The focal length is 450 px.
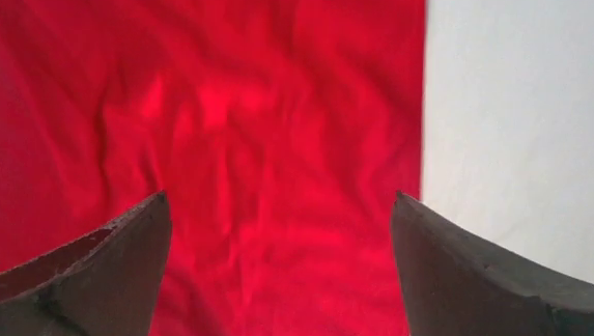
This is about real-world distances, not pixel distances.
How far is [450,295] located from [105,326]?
7.3 cm

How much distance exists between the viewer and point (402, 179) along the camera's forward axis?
0.863ft

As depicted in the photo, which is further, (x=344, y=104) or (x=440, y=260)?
(x=344, y=104)

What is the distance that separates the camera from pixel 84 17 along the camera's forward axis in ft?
1.022

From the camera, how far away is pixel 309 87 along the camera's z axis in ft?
0.870

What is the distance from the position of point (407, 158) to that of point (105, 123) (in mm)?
228

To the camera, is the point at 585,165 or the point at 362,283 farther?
the point at 362,283

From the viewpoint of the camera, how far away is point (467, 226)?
0.258 meters

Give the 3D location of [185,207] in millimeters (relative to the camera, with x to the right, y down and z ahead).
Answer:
(-84, 30, 336)

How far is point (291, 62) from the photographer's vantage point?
0.264m

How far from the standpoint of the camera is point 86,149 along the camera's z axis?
0.356 metres

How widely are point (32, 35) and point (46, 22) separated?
2.0cm

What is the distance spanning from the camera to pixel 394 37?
23.8 centimetres

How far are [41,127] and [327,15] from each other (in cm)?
26.7

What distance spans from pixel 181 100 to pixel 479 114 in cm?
18.8

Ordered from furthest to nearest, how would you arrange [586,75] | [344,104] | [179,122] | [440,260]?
[179,122], [344,104], [586,75], [440,260]

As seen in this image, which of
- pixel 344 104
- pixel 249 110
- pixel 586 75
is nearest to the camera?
pixel 586 75

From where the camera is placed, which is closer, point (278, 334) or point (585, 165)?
point (585, 165)

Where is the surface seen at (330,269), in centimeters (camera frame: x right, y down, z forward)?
(2.2, 6.8, 30.4)

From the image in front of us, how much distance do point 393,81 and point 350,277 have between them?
0.435ft

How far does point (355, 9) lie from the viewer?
240 millimetres

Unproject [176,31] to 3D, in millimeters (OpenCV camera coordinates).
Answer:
(-79, -89, 286)

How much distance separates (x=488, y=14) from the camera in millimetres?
216
